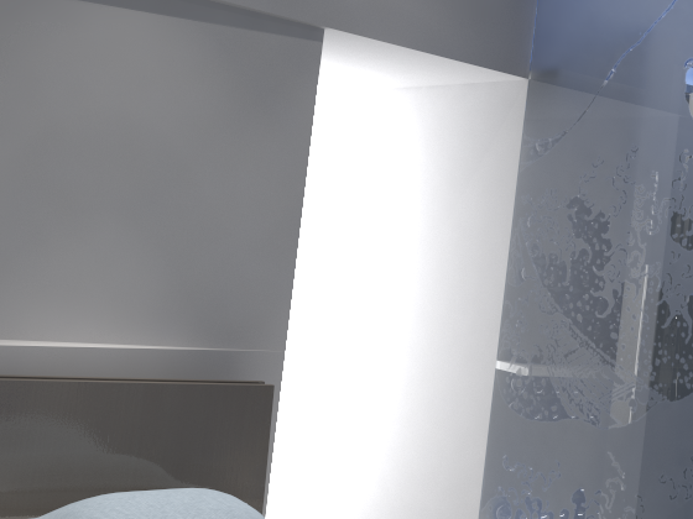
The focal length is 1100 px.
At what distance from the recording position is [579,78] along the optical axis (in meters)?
3.98

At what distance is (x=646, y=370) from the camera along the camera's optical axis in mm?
3639

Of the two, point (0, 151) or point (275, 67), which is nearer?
point (0, 151)

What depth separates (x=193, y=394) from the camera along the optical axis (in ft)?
10.8

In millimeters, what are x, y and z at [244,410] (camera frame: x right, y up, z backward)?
(-311, -461, -3387)

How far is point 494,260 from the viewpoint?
4316 millimetres

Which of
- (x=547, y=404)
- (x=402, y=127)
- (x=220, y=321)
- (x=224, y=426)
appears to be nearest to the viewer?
(x=224, y=426)

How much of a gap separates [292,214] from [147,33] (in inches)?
30.4

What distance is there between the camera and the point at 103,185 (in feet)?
10.8

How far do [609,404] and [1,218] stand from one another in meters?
2.07

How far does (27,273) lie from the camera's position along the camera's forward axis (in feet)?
10.5

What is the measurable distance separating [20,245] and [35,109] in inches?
15.5

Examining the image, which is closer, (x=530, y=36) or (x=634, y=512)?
(x=634, y=512)

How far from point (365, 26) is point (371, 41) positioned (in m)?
0.08

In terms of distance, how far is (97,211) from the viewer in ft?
10.8

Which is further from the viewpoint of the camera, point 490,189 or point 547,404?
point 490,189

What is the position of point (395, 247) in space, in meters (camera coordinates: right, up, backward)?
(0.22, 0.05, -4.85)

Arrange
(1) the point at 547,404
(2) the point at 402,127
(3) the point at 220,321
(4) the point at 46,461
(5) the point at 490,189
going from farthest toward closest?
(2) the point at 402,127 → (5) the point at 490,189 → (1) the point at 547,404 → (3) the point at 220,321 → (4) the point at 46,461

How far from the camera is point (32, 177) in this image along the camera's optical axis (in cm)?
317

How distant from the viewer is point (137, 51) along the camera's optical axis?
3.32m

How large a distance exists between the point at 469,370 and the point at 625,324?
0.83m

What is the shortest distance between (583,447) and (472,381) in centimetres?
64

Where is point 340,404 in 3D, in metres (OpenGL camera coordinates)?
(-0.02, -0.67, -5.09)
